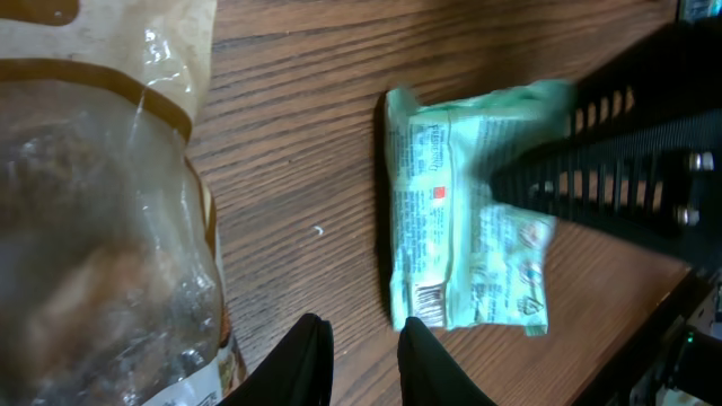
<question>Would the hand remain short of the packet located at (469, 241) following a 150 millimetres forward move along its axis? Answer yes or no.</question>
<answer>No</answer>
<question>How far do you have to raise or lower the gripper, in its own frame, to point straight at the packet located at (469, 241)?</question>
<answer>Down: 2.3 centimetres</answer>
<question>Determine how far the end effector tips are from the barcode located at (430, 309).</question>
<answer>9.7 centimetres</answer>
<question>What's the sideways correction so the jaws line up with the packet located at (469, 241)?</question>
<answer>Right: 5.3 centimetres</answer>
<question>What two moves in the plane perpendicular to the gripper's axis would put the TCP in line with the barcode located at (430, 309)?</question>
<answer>Right: 3.5 centimetres; down: 5.6 centimetres</answer>
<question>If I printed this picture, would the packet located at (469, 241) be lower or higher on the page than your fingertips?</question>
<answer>Higher</answer>
